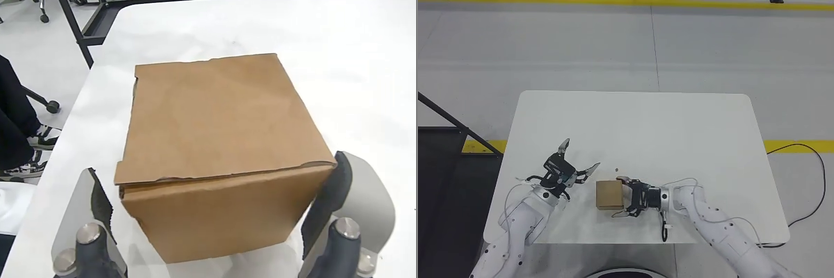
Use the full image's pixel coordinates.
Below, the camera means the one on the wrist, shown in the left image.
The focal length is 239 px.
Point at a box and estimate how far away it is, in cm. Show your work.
Location: (215, 123)
Endpoints: (116, 167), (327, 148)
Size in pixels = √((327 - 116)² + (167 - 148)²) = 212 px
Real size ≈ 7.6 cm
Distance from the camera = focal length × real size / size in pixels = 239 × 7.6 / 212 = 8.6 cm
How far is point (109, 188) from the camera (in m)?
0.178
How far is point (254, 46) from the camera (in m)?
0.309
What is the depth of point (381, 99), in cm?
23.8
